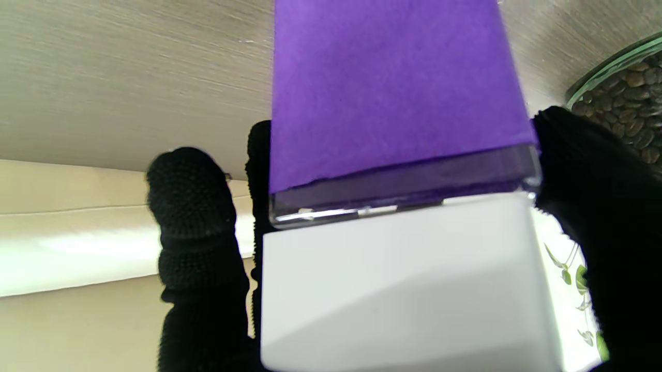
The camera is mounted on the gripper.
Tell me the distance from the viewpoint to the spot at pixel <381, 76>.
(A) 3 centimetres (B) 6 centimetres
=> B
Is the spot at pixel <590, 28> less than 30 centimetres out from the lens?
(A) No (B) Yes
=> B
Which is closer to the camera if you compare the spot at pixel <539, 84> and the spot at pixel <311, 355>?
(A) the spot at pixel <311, 355> (B) the spot at pixel <539, 84>
=> A
Say whether the spot at pixel <215, 30> is located less than 19 centimetres from the camera that shot this.
(A) Yes (B) No
=> A
Given the spot at pixel <620, 59> and the spot at pixel <562, 96>, return the one closer to the camera.
(A) the spot at pixel <620, 59> (B) the spot at pixel <562, 96>
=> A
Measure the straight-line distance from the spot at pixel <620, 59> to the spot at pixel <215, 30>.
(A) 45 centimetres (B) 24 centimetres
=> B
